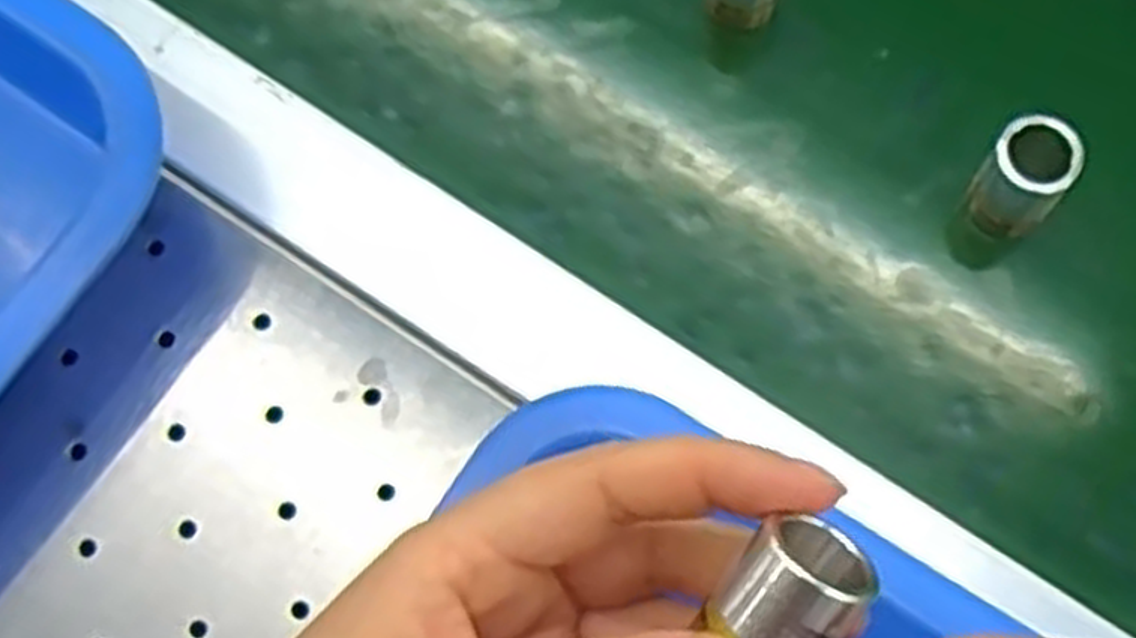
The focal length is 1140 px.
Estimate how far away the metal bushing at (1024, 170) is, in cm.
32.1
